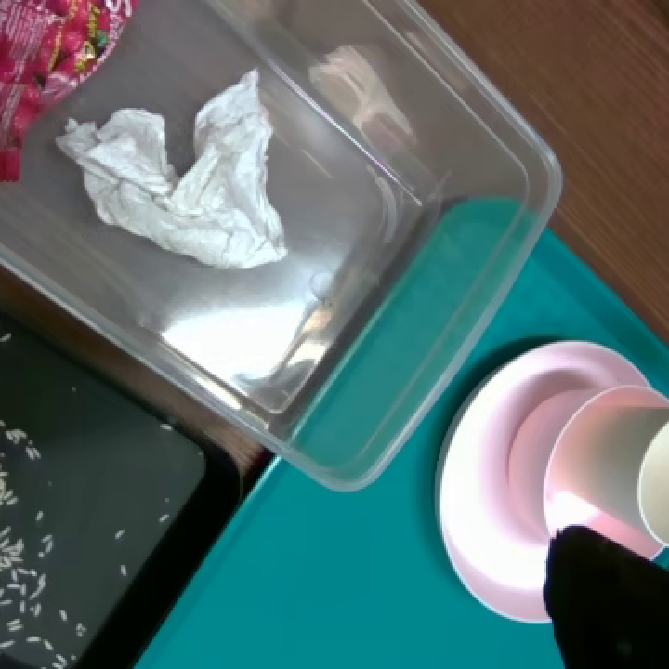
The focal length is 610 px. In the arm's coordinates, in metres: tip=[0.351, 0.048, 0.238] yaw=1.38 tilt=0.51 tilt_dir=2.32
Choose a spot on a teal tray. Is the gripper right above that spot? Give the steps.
Teal tray: at (324, 588)
Spot straight below the gripper: (120, 375)
Gap right in the picture ~ 0.122 m
Gap up in the picture ~ -0.134 m
Picture right, in the arm's axes = (cos(yaw), sin(yaw)) = (cos(1.38), sin(1.38)) = (0.190, 0.982)
Picture up, in the arm's axes = (-sin(yaw), cos(yaw)) = (-0.982, 0.190)
Move = gap right * picture right + gap up * picture up = 0.122 * (0.190, 0.982) + (-0.134) * (-0.982, 0.190) = (0.155, 0.094) m
Target = tip + move = (0.351, 0.048) + (0.155, 0.094) = (0.506, 0.142) m
Distance to move = sqrt(0.155**2 + 0.094**2) = 0.181 m
Lined up (within 0.02 m)? 0.181 >= 0.02, so no
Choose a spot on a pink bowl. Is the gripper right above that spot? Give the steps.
Pink bowl: at (550, 510)
Spot straight below the gripper: (120, 375)
Gap right in the picture ~ 0.248 m
Gap up in the picture ~ -0.082 m
Picture right, in the arm's axes = (cos(yaw), sin(yaw)) = (cos(1.38), sin(1.38)) = (0.190, 0.982)
Picture up, in the arm's axes = (-sin(yaw), cos(yaw)) = (-0.982, 0.190)
Move = gap right * picture right + gap up * picture up = 0.248 * (0.190, 0.982) + (-0.082) * (-0.982, 0.190) = (0.128, 0.228) m
Target = tip + move = (0.351, 0.048) + (0.128, 0.228) = (0.479, 0.276) m
Distance to move = sqrt(0.128**2 + 0.228**2) = 0.261 m
Lined up (within 0.02 m)? 0.261 >= 0.02, so no
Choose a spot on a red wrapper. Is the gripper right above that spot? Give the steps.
Red wrapper: at (47, 39)
Spot straight below the gripper: (120, 375)
Gap right in the picture ~ -0.036 m
Gap up in the picture ~ 0.159 m
Picture right, in the arm's axes = (cos(yaw), sin(yaw)) = (cos(1.38), sin(1.38)) = (0.190, 0.982)
Picture up, in the arm's axes = (-sin(yaw), cos(yaw)) = (-0.982, 0.190)
Move = gap right * picture right + gap up * picture up = -0.036 * (0.190, 0.982) + 0.159 * (-0.982, 0.190) = (-0.163, -0.005) m
Target = tip + move = (0.351, 0.048) + (-0.163, -0.005) = (0.188, 0.043) m
Distance to move = sqrt((-0.163)**2 + (-0.005)**2) = 0.163 m
Lined up (within 0.02 m)? 0.163 >= 0.02, so no
